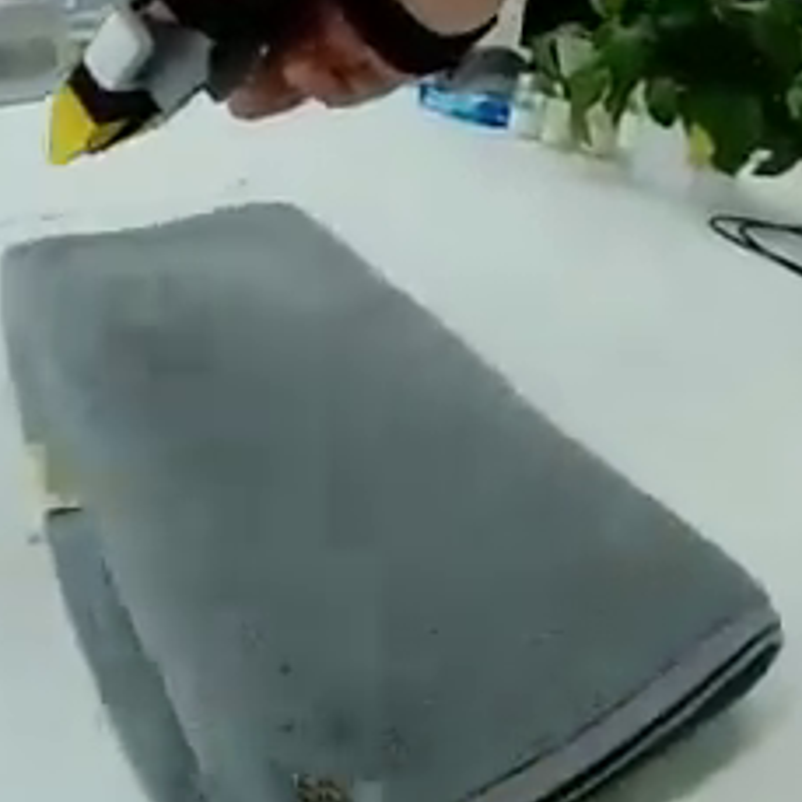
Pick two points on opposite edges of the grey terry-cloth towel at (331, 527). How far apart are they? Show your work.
Actual size ≈ 17.1 cm
Edges: (66, 585), (607, 467)
Apparent size = √((607 − 66)² + (585 − 467)²) = 554 px
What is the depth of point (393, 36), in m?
0.222
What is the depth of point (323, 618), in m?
0.176
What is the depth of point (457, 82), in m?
0.961
